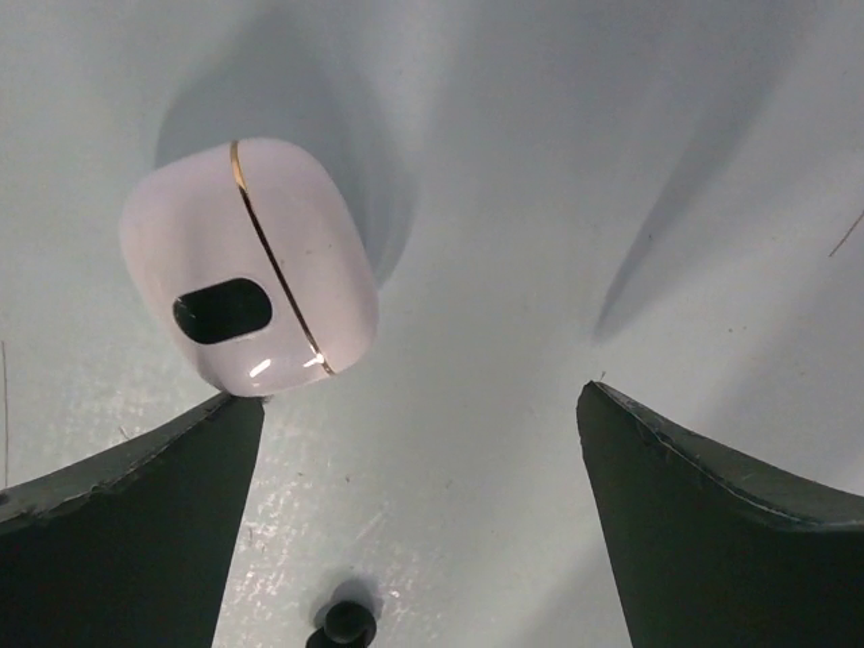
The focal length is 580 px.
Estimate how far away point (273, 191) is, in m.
0.107
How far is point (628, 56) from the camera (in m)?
0.122
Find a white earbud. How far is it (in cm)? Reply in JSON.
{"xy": [246, 259], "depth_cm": 10.9}
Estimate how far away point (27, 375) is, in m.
0.141
